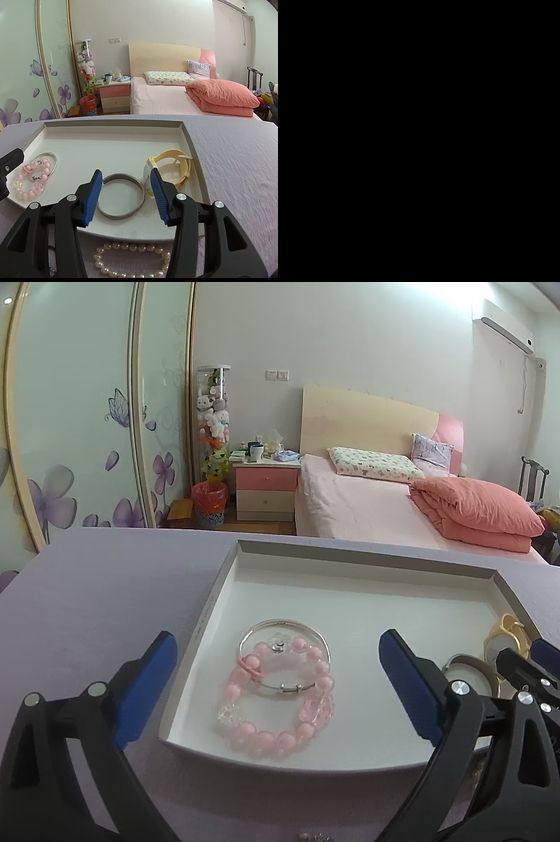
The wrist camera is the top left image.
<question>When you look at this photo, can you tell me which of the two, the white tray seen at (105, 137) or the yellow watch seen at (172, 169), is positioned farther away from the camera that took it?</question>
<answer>The white tray.</answer>
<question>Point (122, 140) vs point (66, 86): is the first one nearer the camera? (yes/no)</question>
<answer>Yes.</answer>
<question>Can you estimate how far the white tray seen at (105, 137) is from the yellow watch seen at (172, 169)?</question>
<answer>Approximately 0.15 m.</answer>
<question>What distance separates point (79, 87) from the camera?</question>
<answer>Approximately 1.93 m.</answer>
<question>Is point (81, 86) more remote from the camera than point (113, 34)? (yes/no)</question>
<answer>Yes.</answer>
